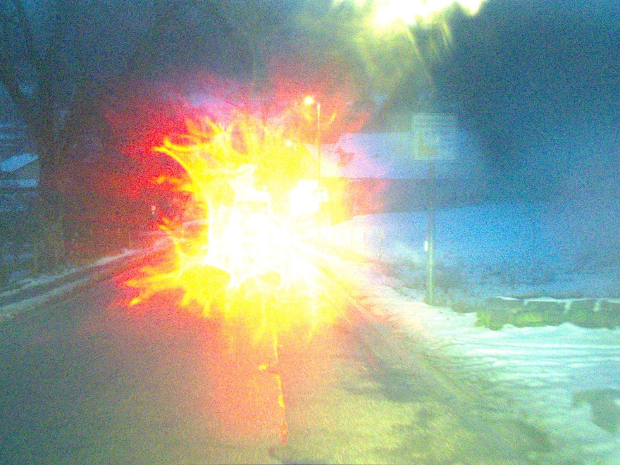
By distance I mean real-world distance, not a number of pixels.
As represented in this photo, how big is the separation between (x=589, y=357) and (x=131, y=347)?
4852 millimetres

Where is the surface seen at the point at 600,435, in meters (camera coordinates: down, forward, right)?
(1.29, 8.57, 1.87)

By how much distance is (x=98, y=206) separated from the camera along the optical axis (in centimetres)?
5964

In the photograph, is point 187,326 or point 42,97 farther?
point 42,97

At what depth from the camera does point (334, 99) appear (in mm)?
72105

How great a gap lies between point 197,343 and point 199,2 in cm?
3397

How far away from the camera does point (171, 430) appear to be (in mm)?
9049

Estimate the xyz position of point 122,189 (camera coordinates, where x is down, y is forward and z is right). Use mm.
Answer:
(-1881, 58766, -8320)

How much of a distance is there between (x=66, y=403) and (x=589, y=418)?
161 inches

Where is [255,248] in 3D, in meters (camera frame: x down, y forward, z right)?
(0.40, 33.74, -1.39)

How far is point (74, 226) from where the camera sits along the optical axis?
4586 centimetres

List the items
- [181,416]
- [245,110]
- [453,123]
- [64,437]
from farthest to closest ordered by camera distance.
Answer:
[245,110]
[453,123]
[181,416]
[64,437]

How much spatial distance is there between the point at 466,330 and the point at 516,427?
6.36 m

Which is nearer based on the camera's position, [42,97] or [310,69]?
[42,97]

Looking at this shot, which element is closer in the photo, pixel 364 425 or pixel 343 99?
pixel 364 425

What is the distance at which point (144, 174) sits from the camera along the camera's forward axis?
7223cm

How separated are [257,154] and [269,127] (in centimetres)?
158

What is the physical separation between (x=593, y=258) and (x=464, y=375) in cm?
2359

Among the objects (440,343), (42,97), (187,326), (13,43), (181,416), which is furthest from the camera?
(42,97)

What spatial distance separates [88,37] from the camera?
1736 inches

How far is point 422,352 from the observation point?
14574mm

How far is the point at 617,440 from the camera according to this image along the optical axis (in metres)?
8.11

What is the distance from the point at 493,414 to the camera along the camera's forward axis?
9.74 m
